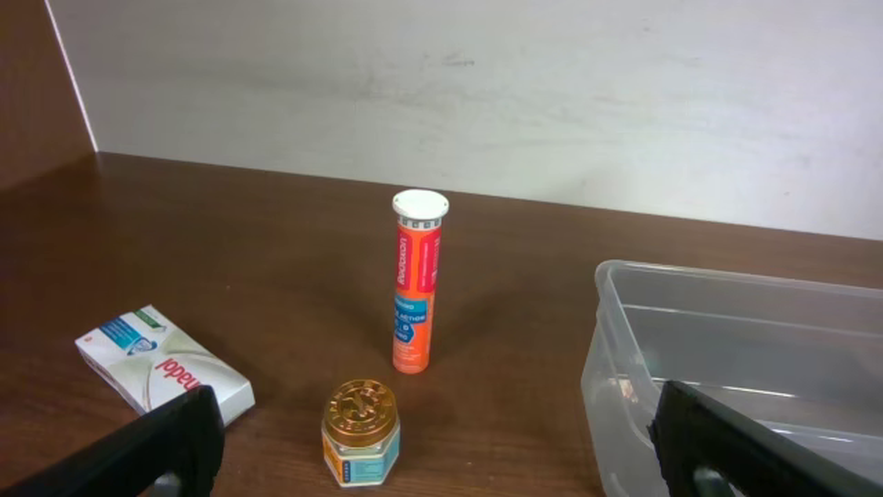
Vertical direction of the gold-capped jar at pixel (360, 420) from the container at pixel (418, 205) in the frame: down
The gripper backs away from the gold-capped jar at pixel (360, 420) by moving to the right.
From the camera's view, the hand is located, with respect to the container at pixel (418, 205), on the right.
